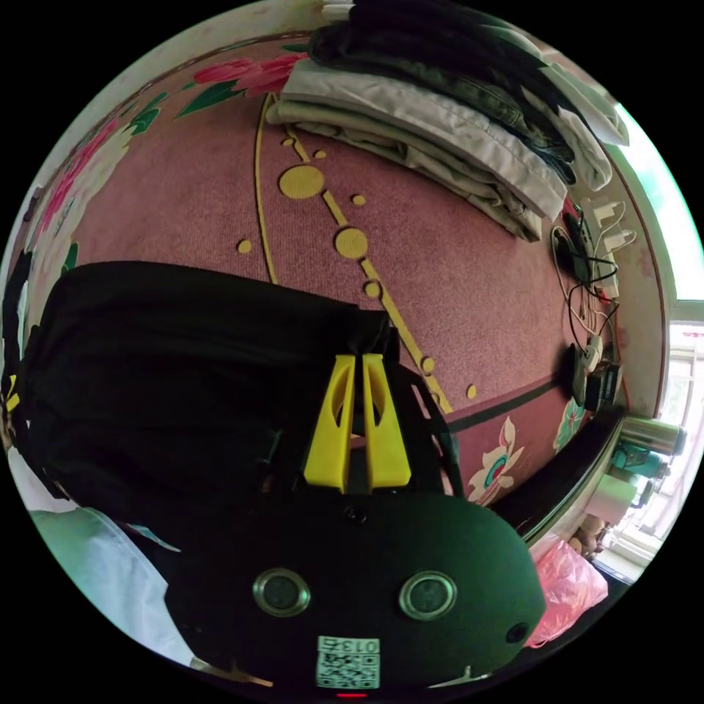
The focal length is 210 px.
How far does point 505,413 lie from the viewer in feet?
0.998

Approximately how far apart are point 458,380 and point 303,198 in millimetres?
325

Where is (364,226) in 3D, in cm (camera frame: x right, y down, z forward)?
(1.5, -16.6, 23.2)

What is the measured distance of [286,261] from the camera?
0.220m

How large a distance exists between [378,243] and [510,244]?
267mm

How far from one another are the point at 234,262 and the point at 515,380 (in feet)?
1.533

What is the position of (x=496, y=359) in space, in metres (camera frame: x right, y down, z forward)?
(0.232, 0.003, 0.287)

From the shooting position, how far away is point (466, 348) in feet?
0.896

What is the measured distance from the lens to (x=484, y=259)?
268 millimetres

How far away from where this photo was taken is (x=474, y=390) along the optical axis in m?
0.283

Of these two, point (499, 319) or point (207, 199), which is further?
point (499, 319)

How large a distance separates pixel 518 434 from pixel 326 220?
19.77 inches

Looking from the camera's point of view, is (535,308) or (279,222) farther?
(535,308)

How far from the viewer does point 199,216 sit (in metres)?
0.187

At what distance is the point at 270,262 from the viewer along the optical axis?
215 millimetres

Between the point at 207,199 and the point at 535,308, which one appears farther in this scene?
the point at 535,308

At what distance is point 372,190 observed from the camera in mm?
227

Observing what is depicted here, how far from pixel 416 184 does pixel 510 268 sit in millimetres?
211

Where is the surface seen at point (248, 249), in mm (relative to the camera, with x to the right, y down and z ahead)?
(-124, -128, 208)

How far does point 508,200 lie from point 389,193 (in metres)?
0.194

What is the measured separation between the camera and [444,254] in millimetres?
255
